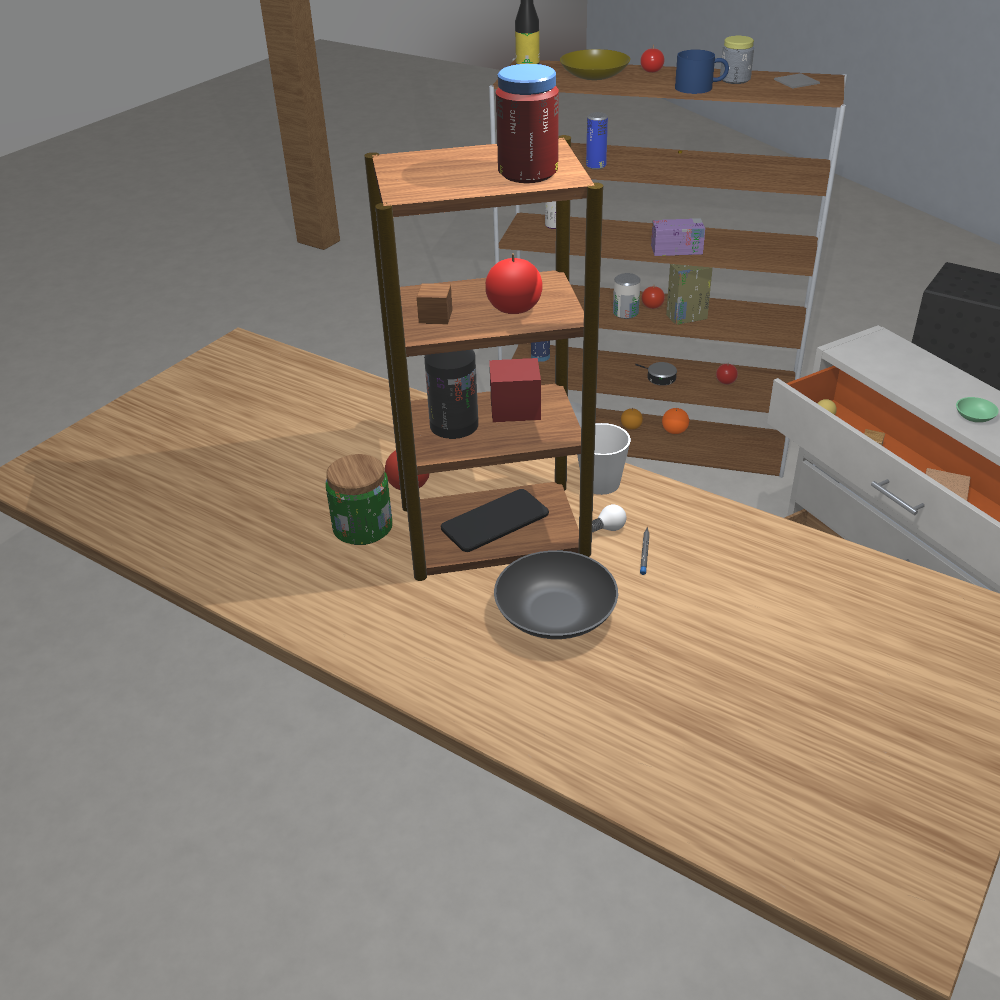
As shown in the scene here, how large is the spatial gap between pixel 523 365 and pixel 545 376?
180.4 centimetres

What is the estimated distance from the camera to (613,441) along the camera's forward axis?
1623 mm

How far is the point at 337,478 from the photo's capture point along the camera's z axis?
148.6cm

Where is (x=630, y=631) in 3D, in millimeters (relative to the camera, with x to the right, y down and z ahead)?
(169, 171, 1385)

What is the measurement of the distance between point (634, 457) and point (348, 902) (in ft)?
5.371

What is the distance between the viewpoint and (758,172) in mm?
2750

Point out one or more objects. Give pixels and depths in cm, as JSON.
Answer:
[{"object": "cube", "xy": [434, 303], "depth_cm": 128.1}, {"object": "phone", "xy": [494, 520], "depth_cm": 153.7}]

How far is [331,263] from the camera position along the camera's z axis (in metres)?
4.385

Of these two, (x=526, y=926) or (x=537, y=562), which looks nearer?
(x=537, y=562)

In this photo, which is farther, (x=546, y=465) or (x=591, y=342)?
(x=546, y=465)

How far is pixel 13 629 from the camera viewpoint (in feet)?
8.999

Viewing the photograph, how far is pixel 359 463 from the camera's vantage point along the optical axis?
1.513 meters

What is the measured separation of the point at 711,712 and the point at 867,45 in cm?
420.1

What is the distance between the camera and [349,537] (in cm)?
152.2

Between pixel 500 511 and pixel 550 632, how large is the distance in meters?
0.240

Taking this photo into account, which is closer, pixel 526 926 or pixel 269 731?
pixel 526 926

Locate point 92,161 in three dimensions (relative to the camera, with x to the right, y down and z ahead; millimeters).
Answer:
(-2058, -1710, 5391)

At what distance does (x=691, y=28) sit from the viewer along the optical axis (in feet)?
18.107
